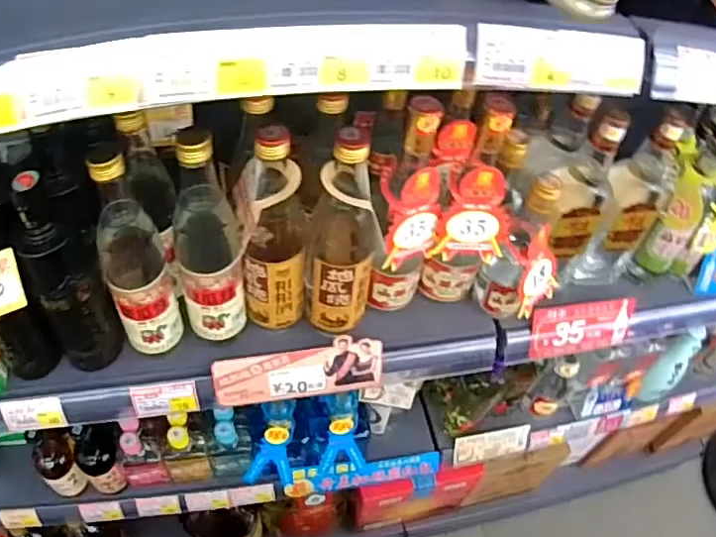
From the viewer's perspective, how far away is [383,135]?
2.045ft

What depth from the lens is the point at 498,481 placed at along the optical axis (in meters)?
1.183

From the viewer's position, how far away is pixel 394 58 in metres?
0.353

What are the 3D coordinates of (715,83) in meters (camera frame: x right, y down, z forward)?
(0.276, -0.151, 0.402)

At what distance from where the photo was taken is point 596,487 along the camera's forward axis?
1.422 metres

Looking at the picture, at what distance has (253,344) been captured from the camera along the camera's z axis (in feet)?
2.105

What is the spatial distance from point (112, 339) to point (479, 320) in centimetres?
41.2

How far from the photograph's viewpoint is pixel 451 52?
0.355 meters

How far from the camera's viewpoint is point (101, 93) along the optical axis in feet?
1.044

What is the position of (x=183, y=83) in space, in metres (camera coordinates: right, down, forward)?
(-0.101, -0.107, 0.329)

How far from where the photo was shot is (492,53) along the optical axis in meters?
0.365

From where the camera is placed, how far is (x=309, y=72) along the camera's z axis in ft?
1.125

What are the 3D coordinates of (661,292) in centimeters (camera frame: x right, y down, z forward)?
(41.0, 2.8, 75.2)
